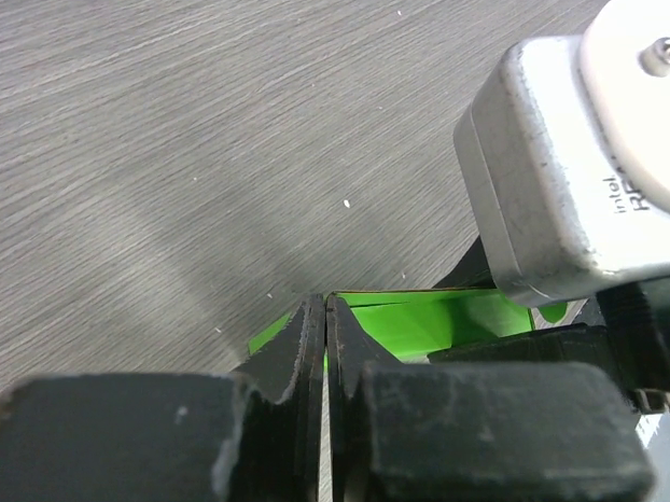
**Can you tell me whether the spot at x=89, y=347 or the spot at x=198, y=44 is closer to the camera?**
spot at x=89, y=347

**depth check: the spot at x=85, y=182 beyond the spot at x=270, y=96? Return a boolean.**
false

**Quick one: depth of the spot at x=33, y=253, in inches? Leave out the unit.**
7.7

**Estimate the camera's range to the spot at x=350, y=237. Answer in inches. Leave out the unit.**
10.8

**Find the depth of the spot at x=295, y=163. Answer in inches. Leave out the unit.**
10.5

